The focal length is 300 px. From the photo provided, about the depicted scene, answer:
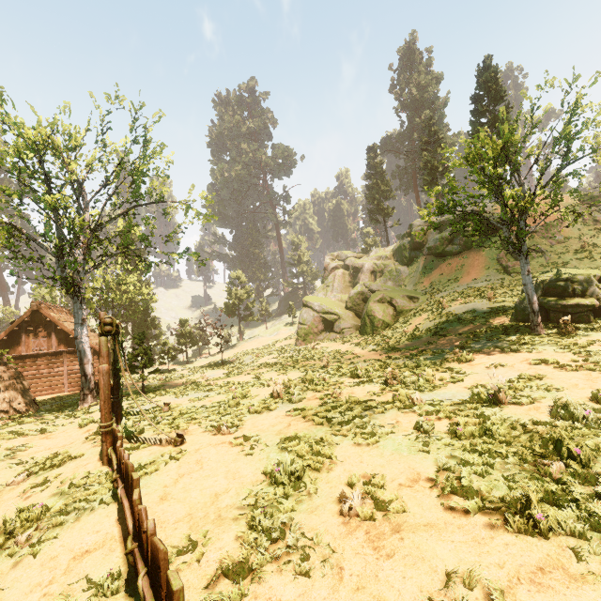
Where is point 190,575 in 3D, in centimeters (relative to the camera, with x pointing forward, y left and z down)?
(420, 154, 384)

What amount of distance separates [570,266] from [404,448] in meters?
24.4

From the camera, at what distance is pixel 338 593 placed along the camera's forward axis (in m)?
3.50

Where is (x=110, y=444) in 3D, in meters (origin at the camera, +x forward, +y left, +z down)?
(7.57, 4.79, 3.63)

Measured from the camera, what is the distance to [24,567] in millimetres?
4855

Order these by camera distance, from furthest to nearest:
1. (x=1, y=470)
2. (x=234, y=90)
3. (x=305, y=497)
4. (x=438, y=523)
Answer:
(x=234, y=90) > (x=1, y=470) > (x=305, y=497) > (x=438, y=523)

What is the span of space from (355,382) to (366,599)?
9.06 metres

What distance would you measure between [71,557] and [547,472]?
25.5 feet

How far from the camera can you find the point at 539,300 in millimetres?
14664

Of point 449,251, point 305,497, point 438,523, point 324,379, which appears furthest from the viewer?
point 449,251

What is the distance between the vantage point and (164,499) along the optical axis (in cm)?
596

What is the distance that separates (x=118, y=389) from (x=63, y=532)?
6.08m

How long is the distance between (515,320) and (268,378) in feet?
44.1

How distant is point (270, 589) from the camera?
12.3ft

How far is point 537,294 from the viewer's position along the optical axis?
14898mm

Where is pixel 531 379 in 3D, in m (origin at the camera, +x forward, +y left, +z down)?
(9.16, -7.05, 2.42)

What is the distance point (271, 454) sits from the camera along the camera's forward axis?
7.08 metres

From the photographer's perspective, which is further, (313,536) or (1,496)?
(1,496)

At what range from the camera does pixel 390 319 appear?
26.0 m

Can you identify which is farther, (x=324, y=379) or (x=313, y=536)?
(x=324, y=379)

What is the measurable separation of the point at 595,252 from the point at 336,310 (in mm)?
20333

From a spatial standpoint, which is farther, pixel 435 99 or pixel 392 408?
pixel 435 99

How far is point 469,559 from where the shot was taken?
3.62 metres
